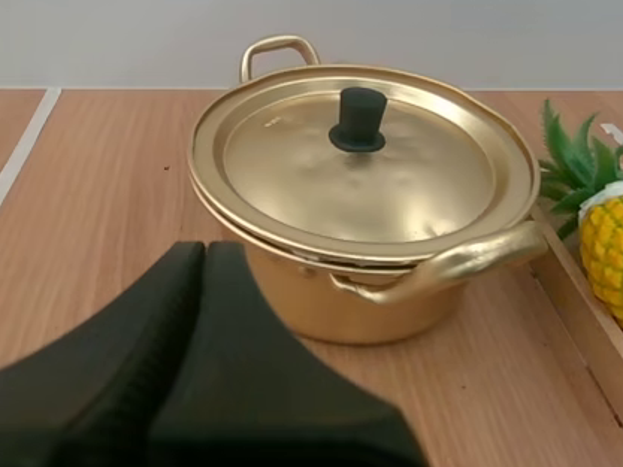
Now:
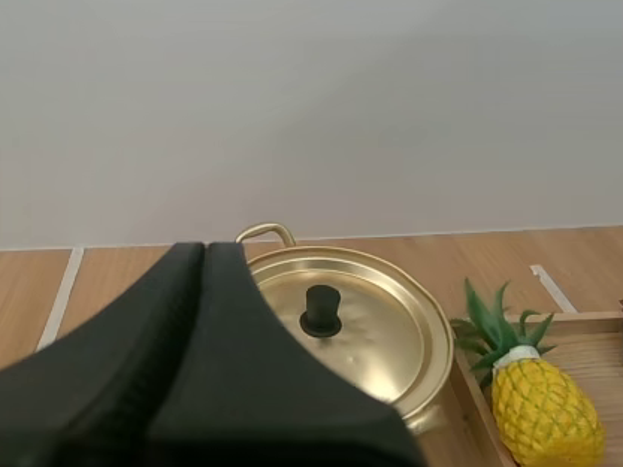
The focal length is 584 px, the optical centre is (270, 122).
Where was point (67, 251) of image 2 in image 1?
[41, 91]
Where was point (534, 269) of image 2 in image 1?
[605, 127]
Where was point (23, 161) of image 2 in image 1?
out of view
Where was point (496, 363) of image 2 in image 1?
[585, 203]
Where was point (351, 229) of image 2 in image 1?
hidden
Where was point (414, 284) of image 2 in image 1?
[479, 106]
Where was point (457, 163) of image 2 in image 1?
out of view
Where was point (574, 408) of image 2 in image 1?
out of view
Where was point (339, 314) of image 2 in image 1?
[382, 130]
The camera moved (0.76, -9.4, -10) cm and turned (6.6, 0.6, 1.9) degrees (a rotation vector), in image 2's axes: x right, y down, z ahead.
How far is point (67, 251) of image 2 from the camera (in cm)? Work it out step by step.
Same point in image 1: (41, 91)
Lens distortion: small
Corrected for the turn = (41, 91) rotated by (-6.6, -0.6, -1.9) degrees = (34, 166)
Shift in y = 166 - 251 = -85 px
Pixels from centre = 166 - 122 = 44 px
Depth = (focal length * move down - pixels from centre * move ahead) / shift = (584 * (-9.4) - 44 * (-10)) / (-85) = (-5489.6 - (-440)) / (-85) = -5049.6 / (-85) = 59.4 cm
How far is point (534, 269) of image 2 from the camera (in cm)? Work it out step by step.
Same point in image 1: (605, 127)
Lens distortion: small
Corrected for the turn = (605, 127) rotated by (-6.6, -0.6, -1.9) degrees = (600, 183)
Shift in y = 183 - 269 = -86 px
Pixels from centre = 183 - 122 = 61 px
Depth = (focal length * move down - pixels from centre * move ahead) / shift = (584 * (-9.4) - 61 * (-10)) / (-86) = (-5489.6 - (-610)) / (-86) = -4879.6 / (-86) = 56.7 cm
